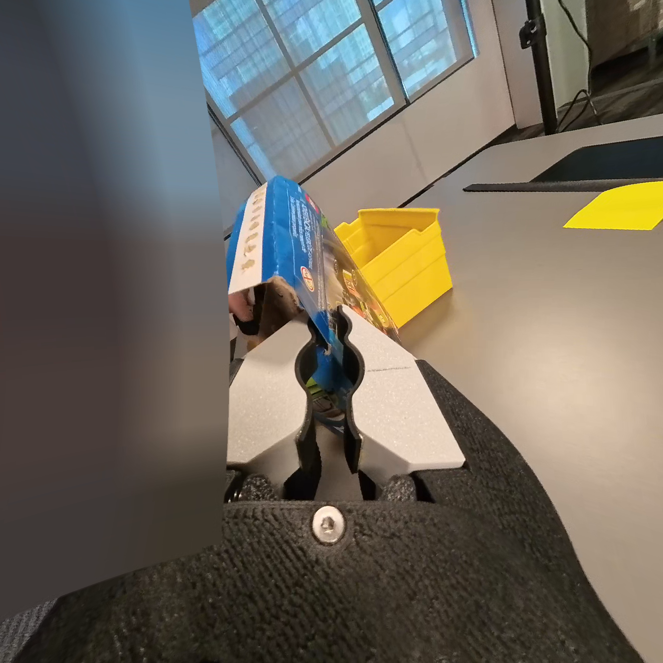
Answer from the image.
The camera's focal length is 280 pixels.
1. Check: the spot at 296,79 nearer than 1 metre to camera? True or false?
False.
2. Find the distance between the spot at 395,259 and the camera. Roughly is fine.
Around 0.3 metres.
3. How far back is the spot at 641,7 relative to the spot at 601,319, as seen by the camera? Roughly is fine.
Around 1.9 metres.
